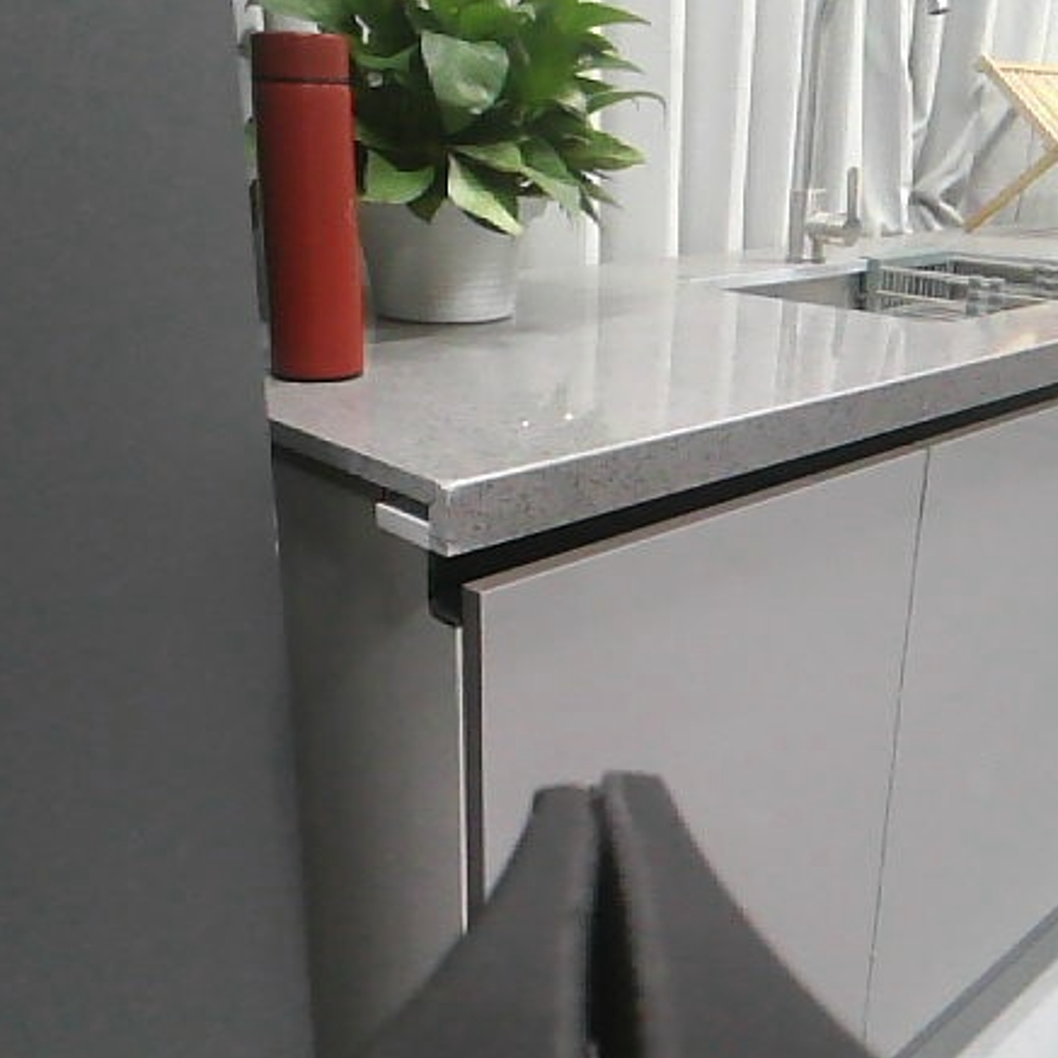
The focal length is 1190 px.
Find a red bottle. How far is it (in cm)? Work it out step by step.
Position in the image: (311, 207)
Edge pixels: (297, 30), (322, 381)
Span in the image = √((322 − 297)² + (381 − 30)²) = 352 px
Physical span ≈ 24.5 cm
Depth = focal length × physical span / span in the image = 1190 × 24.5 / 352 = 82.8 cm
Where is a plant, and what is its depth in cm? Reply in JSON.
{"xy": [461, 100], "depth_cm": 100.7}
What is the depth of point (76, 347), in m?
0.560
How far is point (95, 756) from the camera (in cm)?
62.2
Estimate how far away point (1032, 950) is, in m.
1.644
